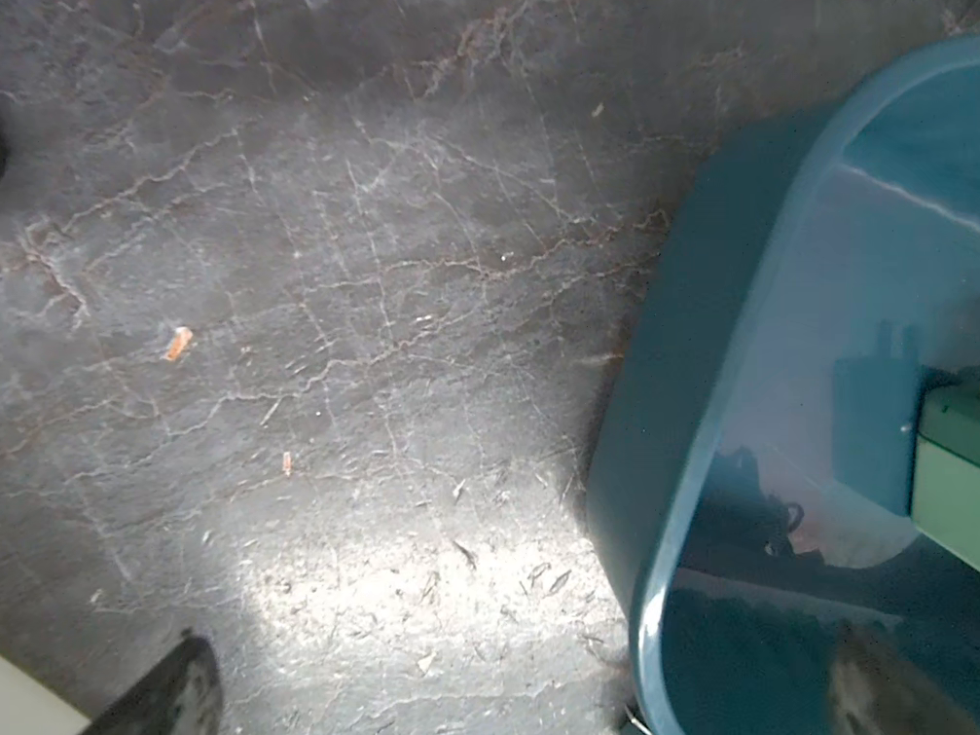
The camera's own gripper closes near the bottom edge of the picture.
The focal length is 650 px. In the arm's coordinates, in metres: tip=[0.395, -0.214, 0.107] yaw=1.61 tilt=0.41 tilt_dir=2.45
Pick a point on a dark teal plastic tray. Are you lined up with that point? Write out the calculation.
Dark teal plastic tray: pixel (959, 213)
Going straight down, the gripper lands at: (425, 466)
Gap right in the image ≈ 0.171 m
Gap up in the image ≈ 0.063 m
Image right, in the arm's axes = (cos(yaw), sin(yaw)) = (cos(1.61), sin(1.61)) = (-0.039, 0.999)
Image up, in the arm's axes = (-sin(yaw), cos(yaw)) = (-0.999, -0.039)
Move = gap right · image right + gap up · image up = 0.171 · (-0.039, 0.999) + 0.063 · (-0.999, -0.039) = (-0.070, 0.168) m
New position = tip + move = (0.395, -0.214) + (-0.070, 0.168) = (0.325, -0.046) m
Distance to move = √((-0.070)² + 0.168²) = 0.182 m
Lined up (within 0.02 m)? 0.182 ≥ 0.02, so no
